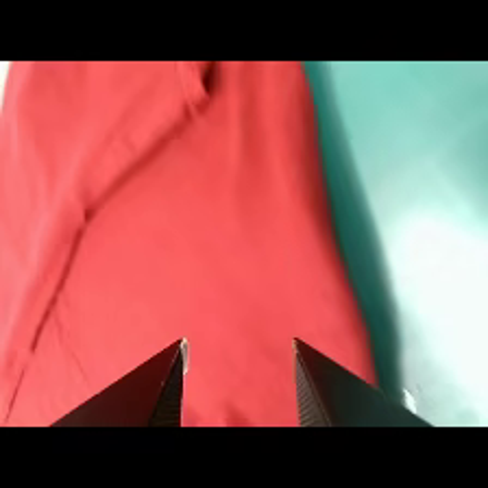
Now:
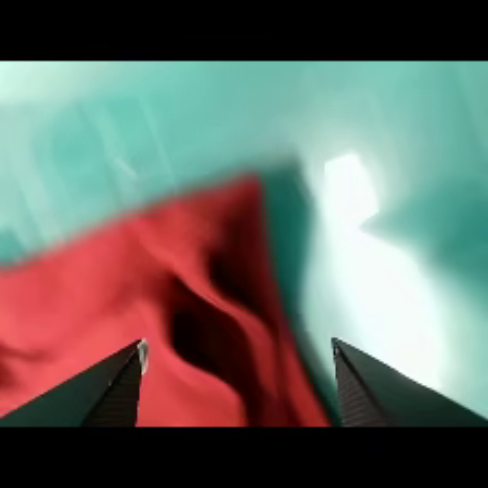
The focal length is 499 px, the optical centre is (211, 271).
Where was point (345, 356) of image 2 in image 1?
on the gripper
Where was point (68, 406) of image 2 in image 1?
on the gripper
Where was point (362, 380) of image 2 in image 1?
on the gripper
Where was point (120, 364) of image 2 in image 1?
on the gripper
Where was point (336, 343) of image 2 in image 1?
on the gripper
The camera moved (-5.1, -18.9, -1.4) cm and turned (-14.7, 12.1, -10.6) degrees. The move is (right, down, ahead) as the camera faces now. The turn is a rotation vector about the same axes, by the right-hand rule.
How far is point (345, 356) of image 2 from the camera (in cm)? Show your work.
Same point in image 1: it moves with the camera, so can't triangulate
Depth: about 17.5 cm
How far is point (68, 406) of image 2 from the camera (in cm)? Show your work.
Same point in image 1: it moves with the camera, so can't triangulate
Depth: about 14.0 cm
